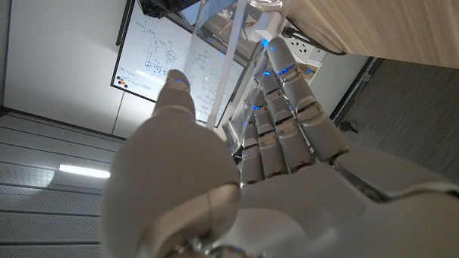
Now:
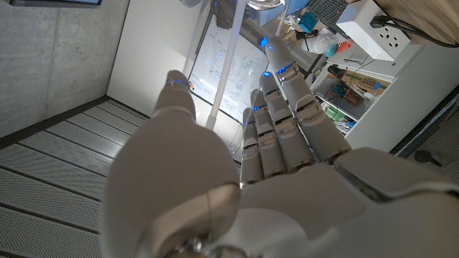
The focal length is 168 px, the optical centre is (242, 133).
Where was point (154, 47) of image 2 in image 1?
[66, 40]
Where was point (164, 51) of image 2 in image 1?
[82, 45]
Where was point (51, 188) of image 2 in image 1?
out of view
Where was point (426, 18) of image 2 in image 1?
[320, 32]
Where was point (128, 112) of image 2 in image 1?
[45, 125]
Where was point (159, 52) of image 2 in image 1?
[75, 46]
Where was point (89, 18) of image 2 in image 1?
out of view
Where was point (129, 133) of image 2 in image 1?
[51, 151]
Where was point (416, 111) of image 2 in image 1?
[338, 90]
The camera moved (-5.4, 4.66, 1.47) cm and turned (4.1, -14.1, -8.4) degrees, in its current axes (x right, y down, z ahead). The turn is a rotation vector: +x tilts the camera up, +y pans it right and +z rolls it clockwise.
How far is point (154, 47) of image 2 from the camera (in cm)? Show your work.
In image 1: (66, 40)
Lens distortion: small, but non-square pixels can throw off triangulation
Estimated depth ≈ 197.7 cm
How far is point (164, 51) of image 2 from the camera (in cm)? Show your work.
In image 1: (82, 45)
Lens distortion: small, but non-square pixels can throw off triangulation
Estimated depth ≈ 199.9 cm
